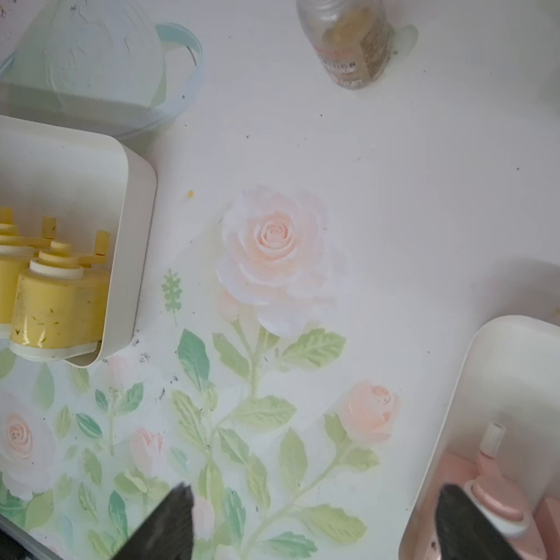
**does the gripper need to shift right to line up with the yellow bottle-shaped pencil sharpener @ (63,290)
Answer yes or no.**
No.

**what's the forward distance to the yellow bottle-shaped pencil sharpener @ (63,290) from the fingertips along the gripper's axis**
18.9 cm.

